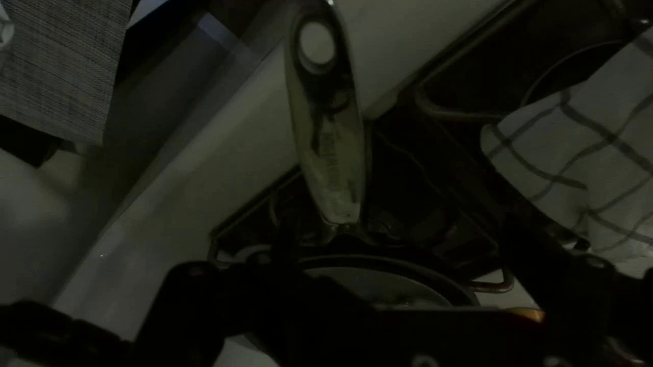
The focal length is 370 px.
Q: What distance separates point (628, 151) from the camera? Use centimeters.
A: Around 19 centimeters.
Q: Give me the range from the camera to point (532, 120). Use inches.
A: 8 inches.
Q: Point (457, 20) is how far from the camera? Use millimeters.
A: I'd estimate 219 millimeters.
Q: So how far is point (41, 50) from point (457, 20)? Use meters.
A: 0.46 meters or so.
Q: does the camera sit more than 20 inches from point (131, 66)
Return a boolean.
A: True
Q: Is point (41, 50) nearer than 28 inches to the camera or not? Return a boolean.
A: True
